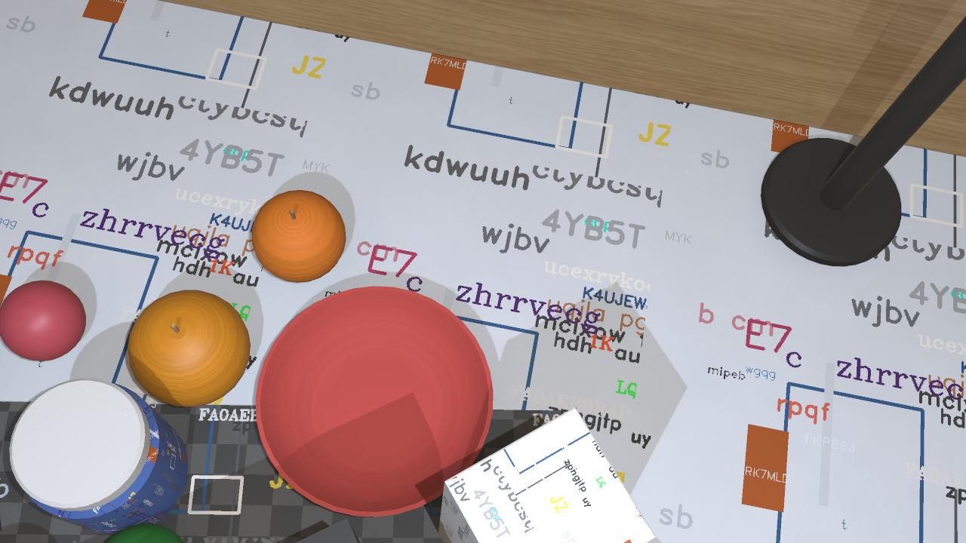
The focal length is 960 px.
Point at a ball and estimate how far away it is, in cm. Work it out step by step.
Pixel: (41, 320)
Edge pixels: (43, 280), (43, 360)
Size in the image = 360 - 280 = 80 px
Actual size: about 5.2 cm
Distance = focal length * actual size / size in the image = 960 * 5.2 / 80 = 62.4 cm
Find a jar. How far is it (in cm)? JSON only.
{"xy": [98, 456], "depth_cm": 52.8}
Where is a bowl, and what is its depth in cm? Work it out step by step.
Pixel: (373, 400)
Edge pixels: (289, 482), (458, 318)
Size in the image = sqrt((458 - 289)^2 + (482 - 318)^2) = 235 px
Actual size: about 15.3 cm
Distance = focal length * actual size / size in the image = 960 * 15.3 / 235 = 62.5 cm
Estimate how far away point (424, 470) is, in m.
0.624
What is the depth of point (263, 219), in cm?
64.1
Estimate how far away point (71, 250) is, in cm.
68.1
